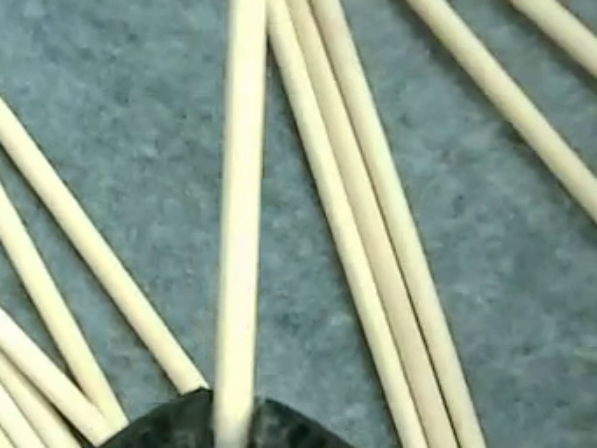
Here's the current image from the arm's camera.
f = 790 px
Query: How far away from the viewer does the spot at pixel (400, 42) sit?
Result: Looks like 17.2 centimetres.
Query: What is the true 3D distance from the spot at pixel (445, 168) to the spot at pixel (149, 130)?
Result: Estimated: 6.5 centimetres.
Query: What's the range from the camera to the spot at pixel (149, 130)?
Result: The depth is 17.0 centimetres.
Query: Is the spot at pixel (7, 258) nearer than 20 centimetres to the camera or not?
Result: Yes.
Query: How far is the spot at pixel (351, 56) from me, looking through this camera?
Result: I'd estimate 16.7 centimetres.
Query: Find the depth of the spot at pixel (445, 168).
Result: Roughly 17.3 centimetres.
